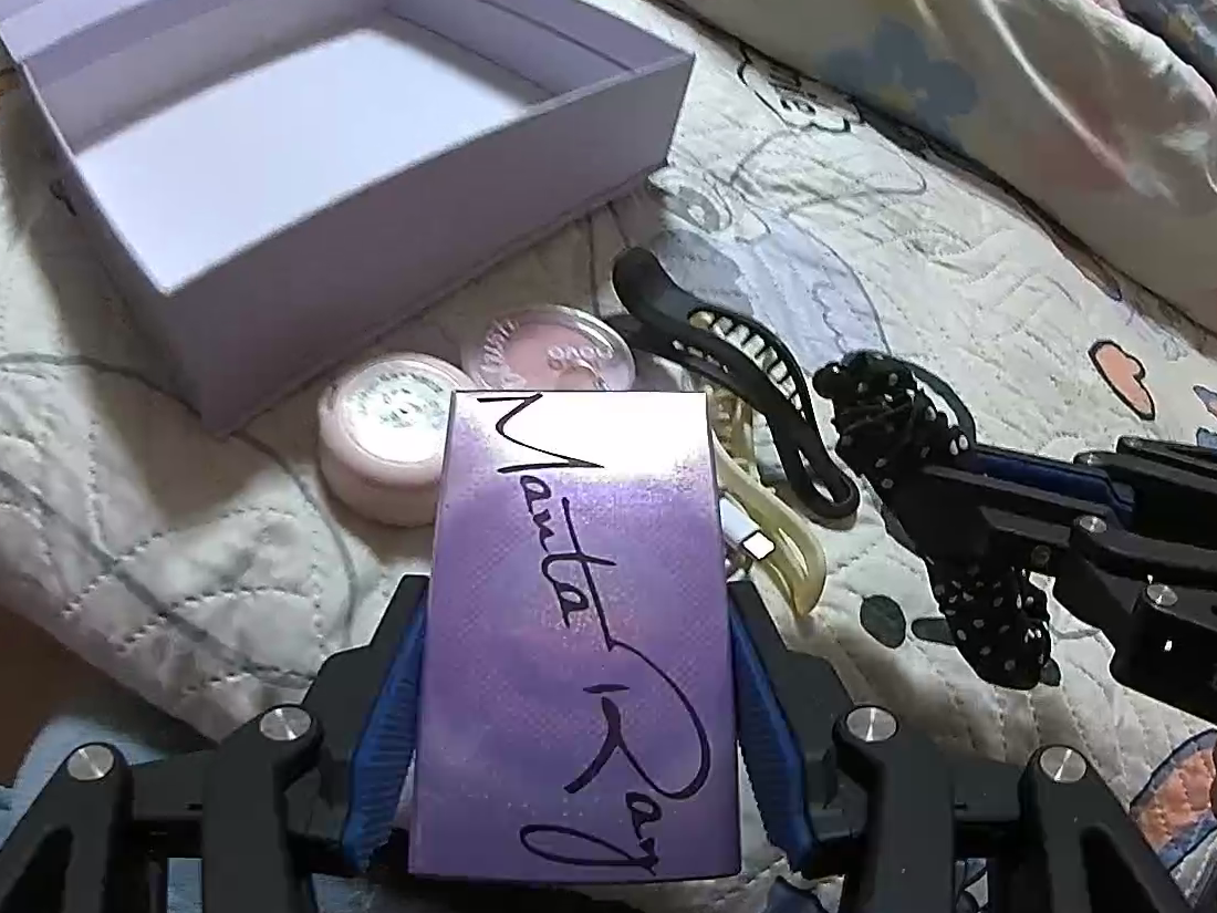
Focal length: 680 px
[request] For my lab report, what is the width of the flat purple carton?
[reply] 0.049 metres.
[request] For this image, determine the depth of the flat purple carton.
[reply] 0.102 metres.
[request] Depth check: which is nearer the camera, the open rectangular box or the quilted bedspread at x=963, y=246?
[reply] The open rectangular box.
